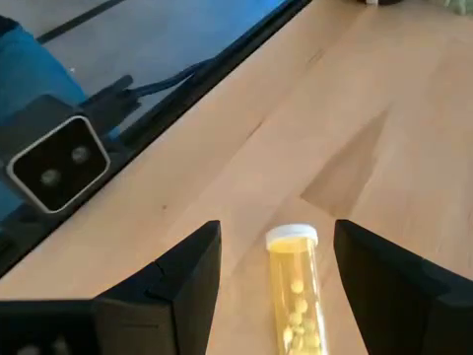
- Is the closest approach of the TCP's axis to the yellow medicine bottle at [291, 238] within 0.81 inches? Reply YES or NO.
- NO
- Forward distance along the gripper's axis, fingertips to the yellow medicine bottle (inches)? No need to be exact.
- 2 inches
